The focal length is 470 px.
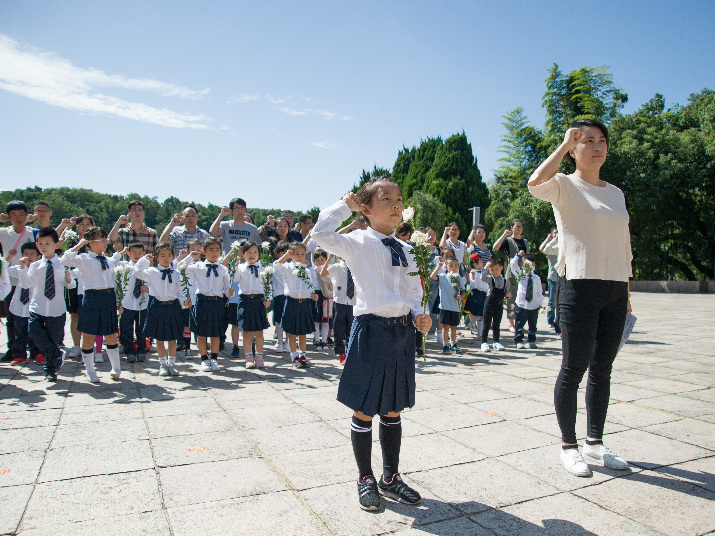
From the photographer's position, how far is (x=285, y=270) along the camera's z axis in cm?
693

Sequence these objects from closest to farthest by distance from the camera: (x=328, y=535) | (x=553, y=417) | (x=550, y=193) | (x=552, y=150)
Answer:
(x=328, y=535), (x=550, y=193), (x=553, y=417), (x=552, y=150)

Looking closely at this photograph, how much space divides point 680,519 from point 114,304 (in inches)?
226

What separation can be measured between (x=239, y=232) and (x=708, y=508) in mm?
7259

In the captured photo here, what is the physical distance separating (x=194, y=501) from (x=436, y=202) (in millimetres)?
34114

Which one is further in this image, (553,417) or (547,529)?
(553,417)

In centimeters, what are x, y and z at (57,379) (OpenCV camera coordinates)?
(-349, 130, 544)

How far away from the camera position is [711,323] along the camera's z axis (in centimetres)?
1016

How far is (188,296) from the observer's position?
6.43 meters

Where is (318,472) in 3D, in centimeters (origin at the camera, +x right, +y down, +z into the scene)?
(-25, 129, 298)

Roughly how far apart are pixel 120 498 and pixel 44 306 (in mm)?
3706

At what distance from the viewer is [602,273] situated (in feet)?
9.62

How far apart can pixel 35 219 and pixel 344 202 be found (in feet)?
21.8

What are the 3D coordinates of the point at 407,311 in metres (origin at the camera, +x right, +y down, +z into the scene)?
(0.28, 0.25, 2.72)

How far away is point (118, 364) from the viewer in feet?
18.4

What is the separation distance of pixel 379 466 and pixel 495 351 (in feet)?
16.7

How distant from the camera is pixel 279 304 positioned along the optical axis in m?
7.63

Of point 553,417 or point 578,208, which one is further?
point 553,417

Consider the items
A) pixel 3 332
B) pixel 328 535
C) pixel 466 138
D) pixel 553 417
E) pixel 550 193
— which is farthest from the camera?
pixel 466 138

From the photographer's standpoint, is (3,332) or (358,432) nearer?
(358,432)

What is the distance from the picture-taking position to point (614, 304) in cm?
302

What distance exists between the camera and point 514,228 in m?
8.45

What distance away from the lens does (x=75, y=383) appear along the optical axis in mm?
5334
